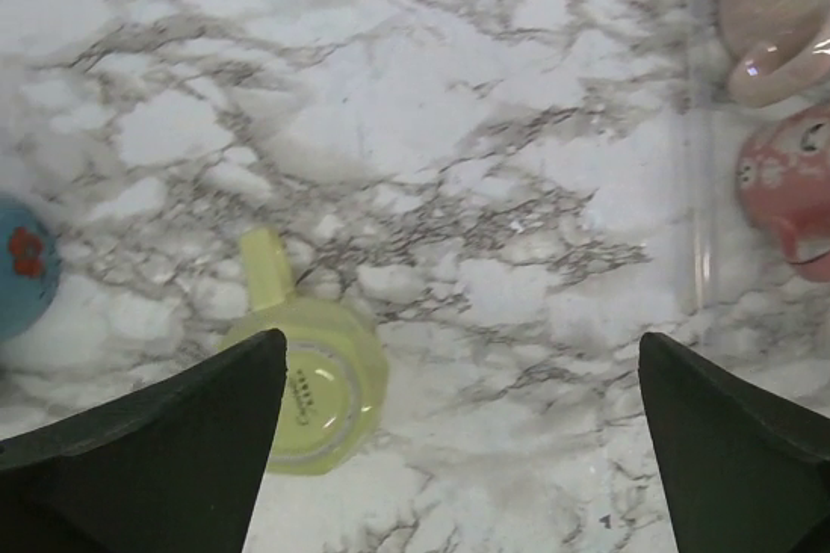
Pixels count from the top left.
**Question:** After spinning the image half a turn, is the handle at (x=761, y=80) on the right-hand side?
a: no
b: yes
**Answer:** a: no

**Question:** The arm must reach the handle, starting from the blue mug; which direction across the image is that, left or right?
a: right
b: left
**Answer:** a: right

**Question:** In a 1x2 grid whose cells are indexed by decreasing x, which cell contains the blue mug, column 0 or column 1?
a: column 1
b: column 0
**Answer:** a: column 1

